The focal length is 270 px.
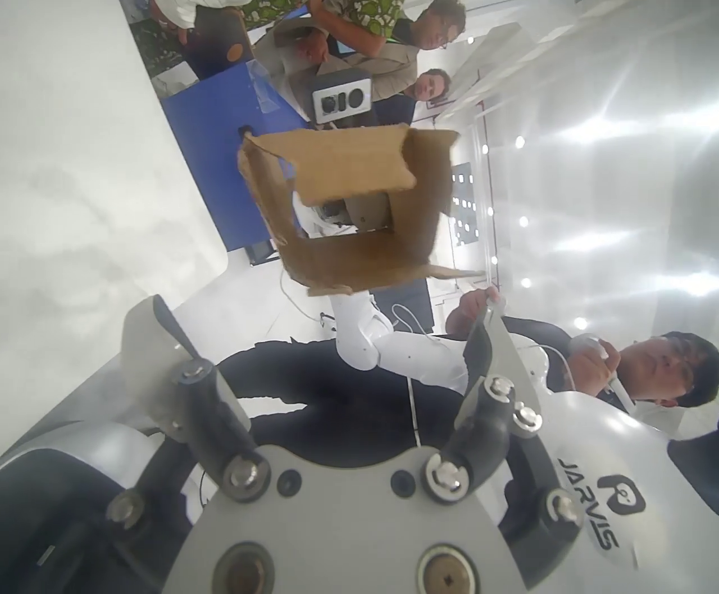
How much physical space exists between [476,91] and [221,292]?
7191mm

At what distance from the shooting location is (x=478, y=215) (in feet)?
21.614

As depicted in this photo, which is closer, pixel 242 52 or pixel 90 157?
pixel 90 157

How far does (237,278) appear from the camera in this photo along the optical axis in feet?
6.056

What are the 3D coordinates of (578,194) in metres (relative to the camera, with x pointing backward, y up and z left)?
(-4.560, 1.810, -4.082)

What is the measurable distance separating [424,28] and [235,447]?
5.752 feet

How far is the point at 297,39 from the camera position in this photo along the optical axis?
114.6cm

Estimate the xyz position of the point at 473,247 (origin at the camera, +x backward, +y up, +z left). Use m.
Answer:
(-6.752, 1.251, -3.157)

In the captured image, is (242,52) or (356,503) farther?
(242,52)

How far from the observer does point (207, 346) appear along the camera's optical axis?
1.420 meters

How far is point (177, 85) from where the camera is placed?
1.338m

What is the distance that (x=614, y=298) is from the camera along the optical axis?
422.6 cm

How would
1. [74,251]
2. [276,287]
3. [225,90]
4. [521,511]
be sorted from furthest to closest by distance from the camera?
[276,287] → [225,90] → [74,251] → [521,511]

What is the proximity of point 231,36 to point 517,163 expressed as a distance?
267.19 inches

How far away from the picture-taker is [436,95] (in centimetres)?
180.7

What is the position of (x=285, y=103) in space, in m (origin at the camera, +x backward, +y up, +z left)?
(-0.856, 0.632, 0.210)

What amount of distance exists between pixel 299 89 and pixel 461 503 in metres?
1.587

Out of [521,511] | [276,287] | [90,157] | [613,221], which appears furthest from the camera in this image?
[613,221]

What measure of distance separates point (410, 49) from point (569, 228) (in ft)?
17.101

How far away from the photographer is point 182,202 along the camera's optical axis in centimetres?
51.1

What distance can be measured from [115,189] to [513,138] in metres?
7.339

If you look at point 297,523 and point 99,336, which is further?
point 99,336

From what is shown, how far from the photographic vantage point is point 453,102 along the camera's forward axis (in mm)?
6267
